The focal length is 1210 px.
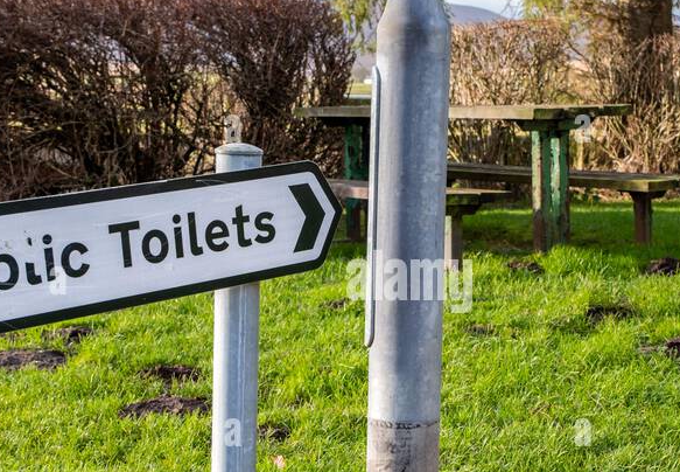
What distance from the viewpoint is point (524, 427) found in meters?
5.04

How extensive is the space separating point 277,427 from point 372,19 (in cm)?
888

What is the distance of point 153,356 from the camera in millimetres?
6325

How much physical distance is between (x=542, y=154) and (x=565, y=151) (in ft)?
0.58

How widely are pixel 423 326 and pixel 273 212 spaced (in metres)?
0.66

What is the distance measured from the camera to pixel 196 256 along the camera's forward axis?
3259 mm

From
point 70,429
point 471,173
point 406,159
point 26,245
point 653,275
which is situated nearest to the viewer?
point 26,245

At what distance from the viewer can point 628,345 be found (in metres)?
6.20

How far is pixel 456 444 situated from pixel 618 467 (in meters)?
0.67

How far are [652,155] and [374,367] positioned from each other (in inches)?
446

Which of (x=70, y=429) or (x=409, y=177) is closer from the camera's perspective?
(x=409, y=177)

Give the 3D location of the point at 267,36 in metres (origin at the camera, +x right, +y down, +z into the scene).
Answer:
(-0.64, -1.77, 11.06)

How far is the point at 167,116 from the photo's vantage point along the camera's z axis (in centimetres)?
1067

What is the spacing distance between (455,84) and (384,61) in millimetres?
11514

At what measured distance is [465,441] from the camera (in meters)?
4.89

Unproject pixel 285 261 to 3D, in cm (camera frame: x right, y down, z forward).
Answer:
(-15, 7, 343)

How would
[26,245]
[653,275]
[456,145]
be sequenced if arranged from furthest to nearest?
[456,145] → [653,275] → [26,245]

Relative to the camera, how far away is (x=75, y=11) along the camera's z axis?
1007cm

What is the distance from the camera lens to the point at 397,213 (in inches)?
146

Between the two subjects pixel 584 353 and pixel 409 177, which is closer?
pixel 409 177

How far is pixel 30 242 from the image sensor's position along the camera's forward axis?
2.98 metres

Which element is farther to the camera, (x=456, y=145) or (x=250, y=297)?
(x=456, y=145)

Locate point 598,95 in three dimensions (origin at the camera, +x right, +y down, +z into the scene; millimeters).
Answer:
(3165, -1713, 14754)
